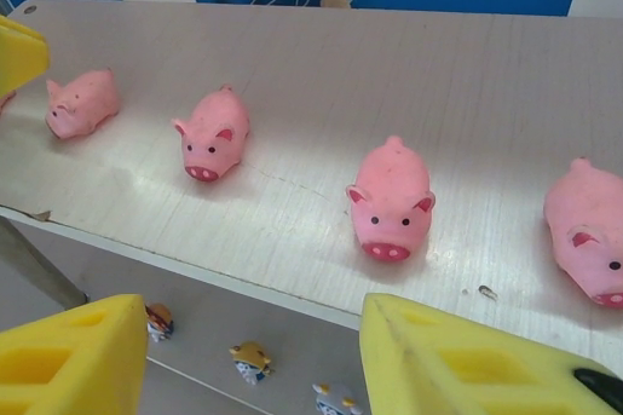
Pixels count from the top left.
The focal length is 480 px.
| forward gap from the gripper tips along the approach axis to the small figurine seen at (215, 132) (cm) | 13.7 |
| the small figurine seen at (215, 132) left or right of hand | left |
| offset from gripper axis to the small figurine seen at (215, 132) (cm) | left 1.7 and down 2.3 |
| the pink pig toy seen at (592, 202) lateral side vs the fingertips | right |
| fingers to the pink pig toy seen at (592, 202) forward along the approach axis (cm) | 6.9 |
